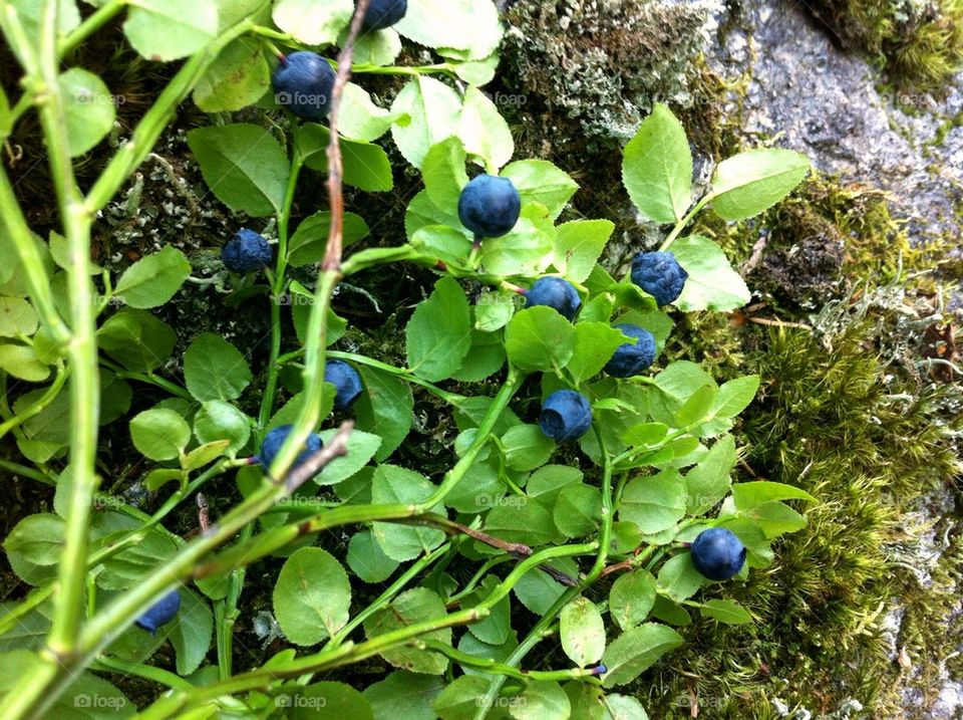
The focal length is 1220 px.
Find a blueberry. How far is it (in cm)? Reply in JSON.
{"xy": [304, 84], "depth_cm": 13.2}
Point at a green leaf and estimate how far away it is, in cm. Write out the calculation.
Position in the image: (659, 168)
Edge pixels: (657, 102), (662, 223)
Apparent size = sqrt((662 - 657)^2 + (223 - 102)^2) = 121 px
Actual size: about 1.5 cm
Distance from the camera = focal length * actual size / apparent size = 1220 * 1.5 / 121 = 15.1 cm
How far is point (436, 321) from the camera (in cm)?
13.7
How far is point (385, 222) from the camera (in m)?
0.151
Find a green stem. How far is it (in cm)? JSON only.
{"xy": [685, 221], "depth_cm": 15.0}
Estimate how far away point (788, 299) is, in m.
0.170
